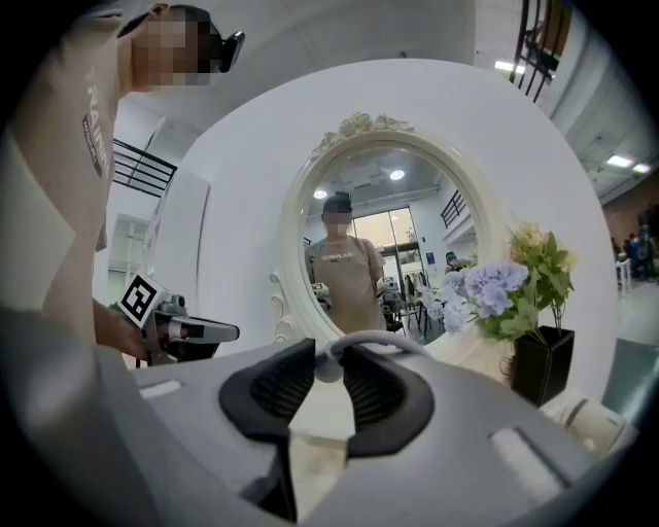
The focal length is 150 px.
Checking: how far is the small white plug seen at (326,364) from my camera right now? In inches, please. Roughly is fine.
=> 4 in, roughly.
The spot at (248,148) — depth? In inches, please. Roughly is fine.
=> 28 in or so.
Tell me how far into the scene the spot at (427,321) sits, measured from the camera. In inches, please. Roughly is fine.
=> About 13 in.
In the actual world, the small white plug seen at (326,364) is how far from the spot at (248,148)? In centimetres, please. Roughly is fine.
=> Roughly 105 cm in a straight line.
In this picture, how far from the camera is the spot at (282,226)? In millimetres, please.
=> The spot at (282,226) sits about 439 mm away.
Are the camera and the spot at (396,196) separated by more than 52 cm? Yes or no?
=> no
